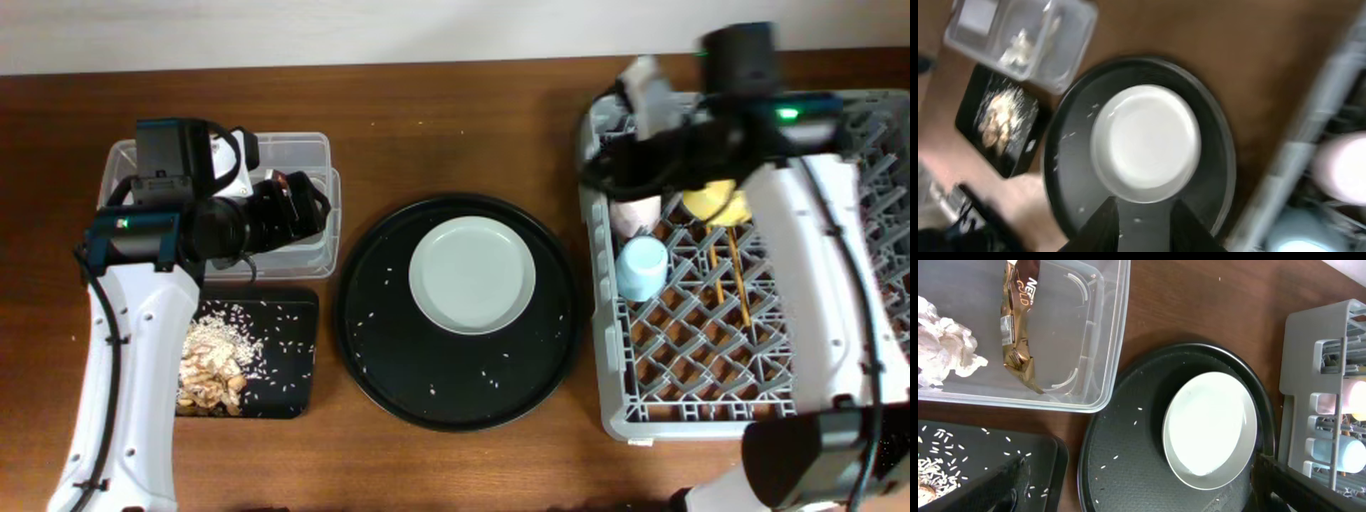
The tissue at pixel (942, 347) is located 22 cm from the end effector's fingertips.
